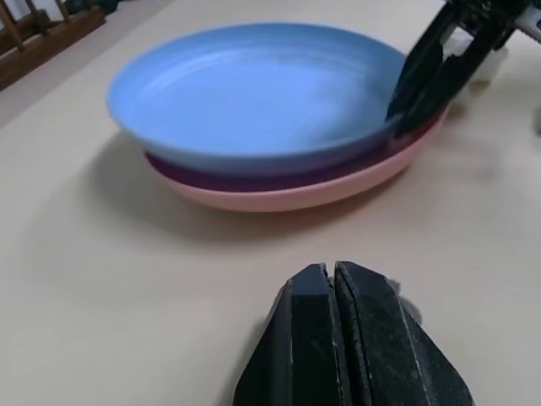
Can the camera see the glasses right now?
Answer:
no
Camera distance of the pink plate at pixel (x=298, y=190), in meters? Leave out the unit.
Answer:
0.23
